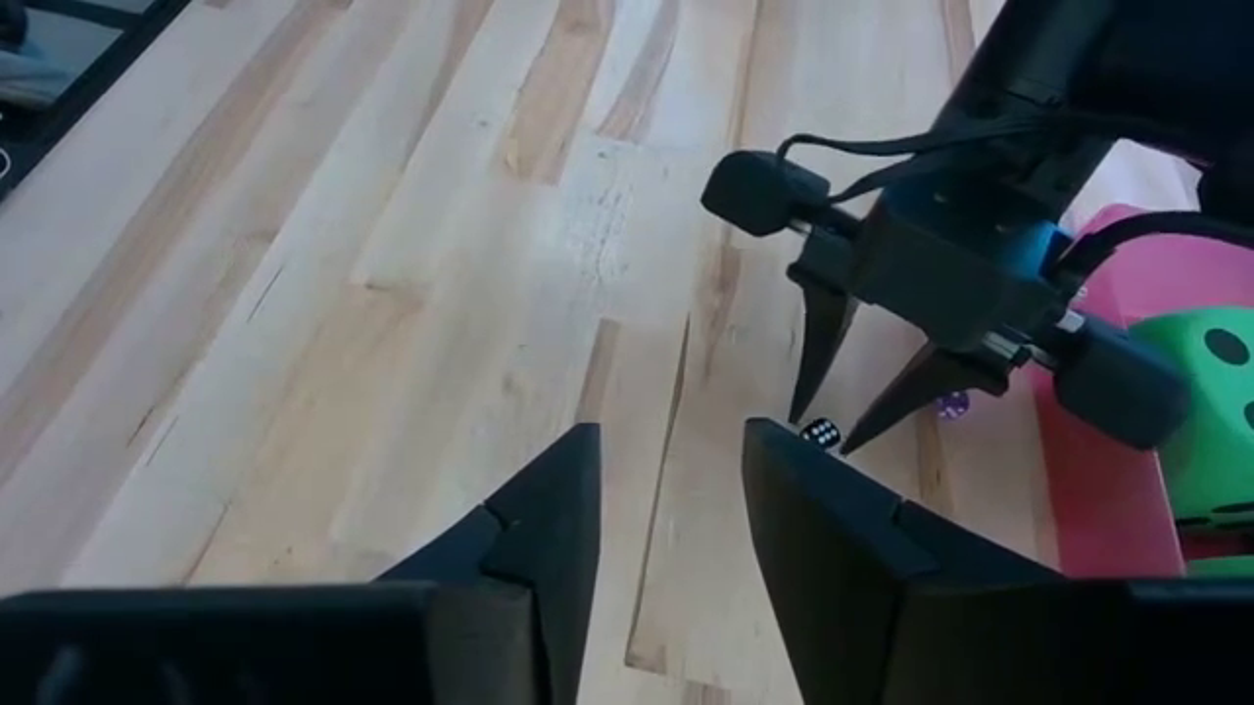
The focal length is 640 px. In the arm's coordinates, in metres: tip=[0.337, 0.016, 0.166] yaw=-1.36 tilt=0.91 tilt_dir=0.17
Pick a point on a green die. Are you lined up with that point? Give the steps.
Green die: pixel (1204, 335)
Where the gripper would land if it went straight down: (627, 625)
Offset right in the picture ≈ 0.226 m
Offset up in the picture ≈ 0.097 m
Picture right, in the arm's axes = (cos(yaw), sin(yaw)) = (cos(-1.36), sin(-1.36)) = (0.209, -0.978)
Picture up, in the arm's axes = (-sin(yaw), cos(yaw)) = (0.978, 0.209)
Move = offset right * picture right + offset up * picture up = 0.226 * (0.209, -0.978) + 0.097 * (0.978, 0.209) = (0.142, -0.201) m
Goal = tip + move = (0.337, 0.016) + (0.142, -0.201) = (0.479, -0.185) m
Length of the move = sqrt(0.142^2 + (-0.201)^2) = 0.246 m
Lined up (within 0.02 m)? 0.246 >= 0.02, so no
